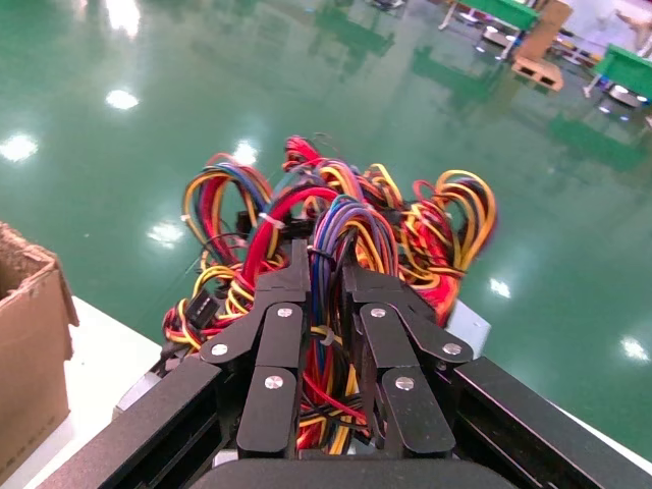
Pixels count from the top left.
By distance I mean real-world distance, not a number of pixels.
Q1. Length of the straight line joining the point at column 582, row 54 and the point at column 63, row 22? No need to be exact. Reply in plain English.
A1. distance from the point at column 582, row 54 to the point at column 63, row 22 is roughly 6.5 m

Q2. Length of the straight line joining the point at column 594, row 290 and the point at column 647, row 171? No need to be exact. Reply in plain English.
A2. distance from the point at column 594, row 290 to the point at column 647, row 171 is roughly 2.2 m

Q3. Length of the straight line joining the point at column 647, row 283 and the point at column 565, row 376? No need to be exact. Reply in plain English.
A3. distance from the point at column 647, row 283 to the point at column 565, row 376 is roughly 1.2 m

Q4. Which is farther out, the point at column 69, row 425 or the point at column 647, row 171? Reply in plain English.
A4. For the point at column 69, row 425 versus the point at column 647, row 171, the deeper object is the point at column 647, row 171.

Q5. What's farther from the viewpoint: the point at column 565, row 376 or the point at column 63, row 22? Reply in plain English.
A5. Between the point at column 565, row 376 and the point at column 63, row 22, the one lying at greater depth is the point at column 63, row 22.

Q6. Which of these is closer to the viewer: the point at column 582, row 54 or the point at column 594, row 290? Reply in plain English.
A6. The nearer to the camera, of the point at column 582, row 54 and the point at column 594, row 290, is the point at column 594, row 290.

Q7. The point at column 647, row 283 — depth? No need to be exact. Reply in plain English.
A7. The range from the camera to the point at column 647, row 283 is 2.7 m.

